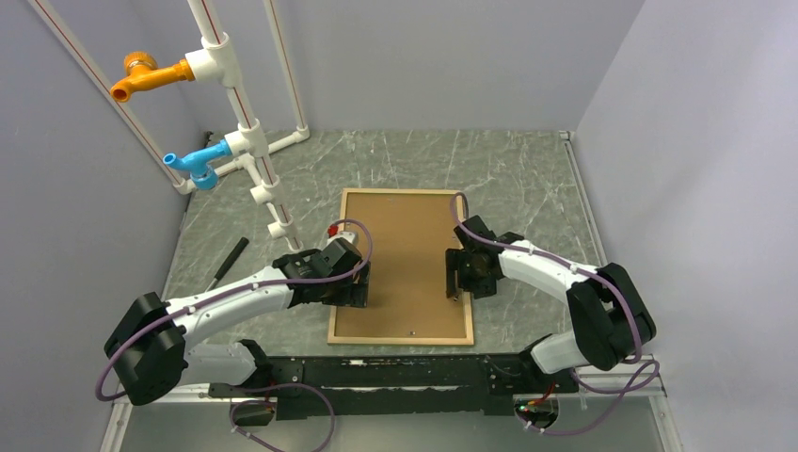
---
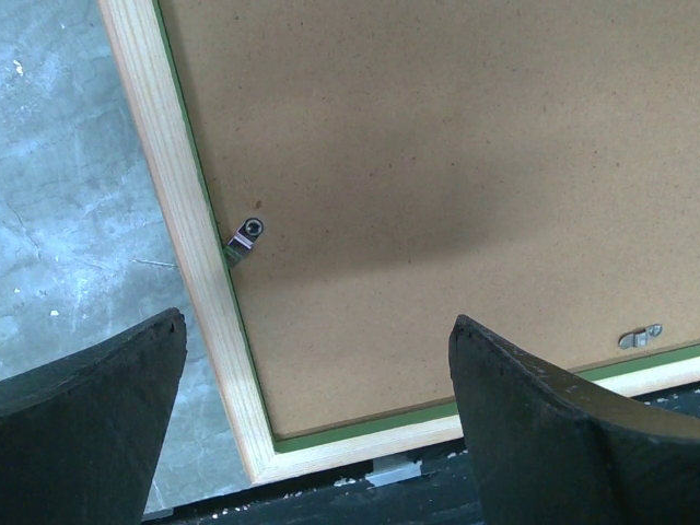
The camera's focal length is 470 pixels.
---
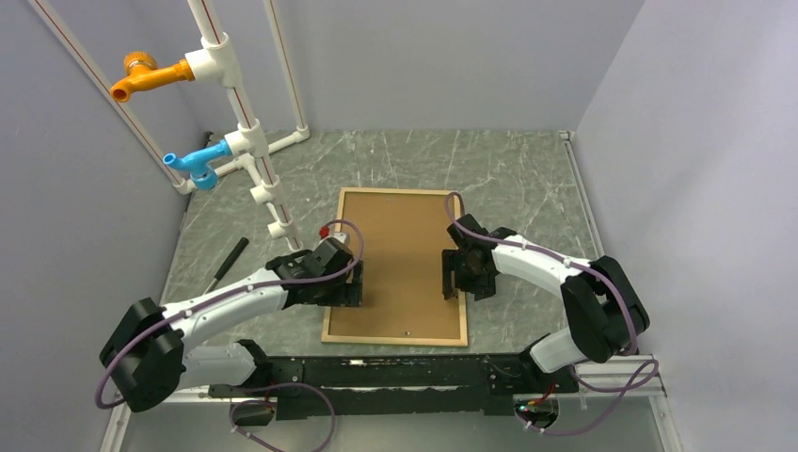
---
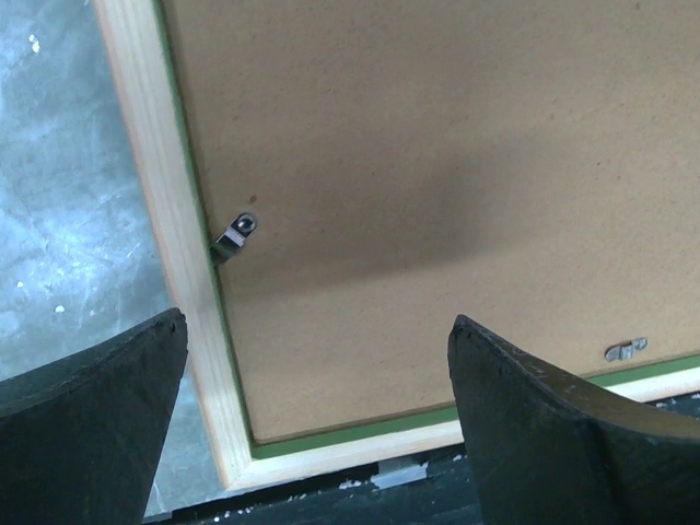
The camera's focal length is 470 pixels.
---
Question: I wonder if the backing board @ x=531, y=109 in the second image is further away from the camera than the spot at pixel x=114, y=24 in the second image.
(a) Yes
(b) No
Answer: a

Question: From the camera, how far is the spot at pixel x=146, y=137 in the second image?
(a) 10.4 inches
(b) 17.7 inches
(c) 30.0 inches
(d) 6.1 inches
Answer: d

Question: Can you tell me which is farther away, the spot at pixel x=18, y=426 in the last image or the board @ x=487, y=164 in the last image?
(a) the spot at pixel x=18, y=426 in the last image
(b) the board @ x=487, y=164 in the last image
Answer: b

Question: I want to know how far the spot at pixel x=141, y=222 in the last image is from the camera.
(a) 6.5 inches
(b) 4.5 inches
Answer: a

